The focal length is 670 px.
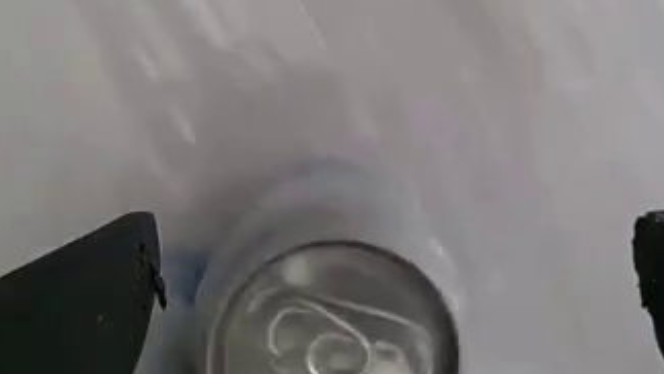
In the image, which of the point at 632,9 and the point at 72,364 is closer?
the point at 72,364

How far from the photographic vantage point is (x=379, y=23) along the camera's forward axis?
0.267 metres

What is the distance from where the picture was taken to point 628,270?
0.921 ft

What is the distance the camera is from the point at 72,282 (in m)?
0.081

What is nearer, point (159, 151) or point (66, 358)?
point (66, 358)

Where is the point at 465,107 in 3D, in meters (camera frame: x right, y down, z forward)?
(0.055, -0.033, 0.272)

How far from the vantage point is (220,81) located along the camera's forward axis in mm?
270

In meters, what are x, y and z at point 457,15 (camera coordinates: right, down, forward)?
(0.051, -0.070, 0.267)

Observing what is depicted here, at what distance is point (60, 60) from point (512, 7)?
0.186 meters

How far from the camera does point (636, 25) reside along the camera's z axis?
0.268 meters

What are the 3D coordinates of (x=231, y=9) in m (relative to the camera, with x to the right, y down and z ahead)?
(-0.041, -0.072, 0.267)

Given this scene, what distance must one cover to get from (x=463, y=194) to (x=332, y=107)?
0.212ft

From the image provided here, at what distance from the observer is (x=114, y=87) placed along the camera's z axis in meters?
0.270

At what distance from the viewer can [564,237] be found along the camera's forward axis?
279mm

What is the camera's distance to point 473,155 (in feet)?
0.901

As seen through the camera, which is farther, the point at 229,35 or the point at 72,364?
the point at 229,35

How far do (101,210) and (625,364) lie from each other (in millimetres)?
227

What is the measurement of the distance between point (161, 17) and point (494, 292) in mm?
178

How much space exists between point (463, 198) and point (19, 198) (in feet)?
0.599

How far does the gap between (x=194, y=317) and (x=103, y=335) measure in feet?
0.616

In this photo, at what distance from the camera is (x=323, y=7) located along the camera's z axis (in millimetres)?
266
